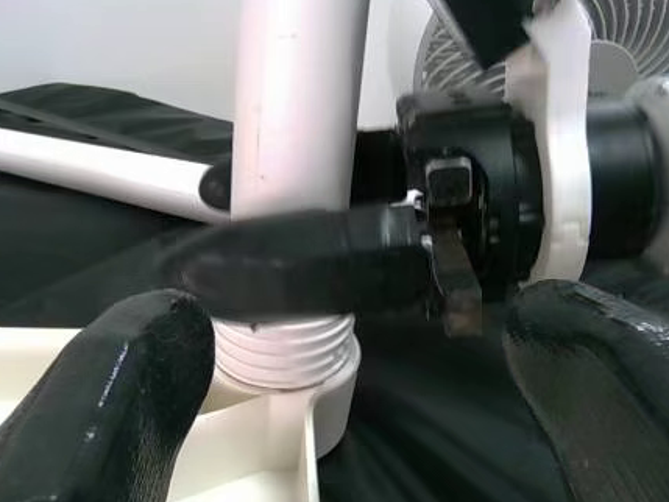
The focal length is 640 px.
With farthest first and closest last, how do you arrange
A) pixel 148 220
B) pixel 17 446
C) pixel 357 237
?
pixel 148 220
pixel 357 237
pixel 17 446

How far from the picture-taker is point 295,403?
0.19 metres

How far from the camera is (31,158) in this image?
360mm

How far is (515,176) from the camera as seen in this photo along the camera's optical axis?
0.16m

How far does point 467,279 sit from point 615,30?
0.35 m

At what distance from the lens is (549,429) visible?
0.09 metres

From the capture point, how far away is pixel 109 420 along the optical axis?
6.1 cm

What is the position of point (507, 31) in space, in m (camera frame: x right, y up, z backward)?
(0.041, 0.051, -0.151)

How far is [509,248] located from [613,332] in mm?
87

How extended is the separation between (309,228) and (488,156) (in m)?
0.05

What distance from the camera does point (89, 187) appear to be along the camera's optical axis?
0.35m

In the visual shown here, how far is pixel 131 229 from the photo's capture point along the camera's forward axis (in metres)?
0.33

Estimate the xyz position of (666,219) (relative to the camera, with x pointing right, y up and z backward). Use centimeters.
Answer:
(8.6, 0.8, -16.6)

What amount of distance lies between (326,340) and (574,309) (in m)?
0.10

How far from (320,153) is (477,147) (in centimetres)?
3.9

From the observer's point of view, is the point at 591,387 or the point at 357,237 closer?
the point at 591,387

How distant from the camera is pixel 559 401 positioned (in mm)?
85

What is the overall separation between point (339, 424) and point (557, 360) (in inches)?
5.15

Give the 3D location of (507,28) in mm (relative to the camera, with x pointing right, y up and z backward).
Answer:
(40, 52, -151)

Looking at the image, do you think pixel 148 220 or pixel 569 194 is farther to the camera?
pixel 148 220

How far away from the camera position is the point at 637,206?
0.542 feet

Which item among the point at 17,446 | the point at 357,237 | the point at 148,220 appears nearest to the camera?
the point at 17,446

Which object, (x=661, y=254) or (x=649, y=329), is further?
(x=661, y=254)
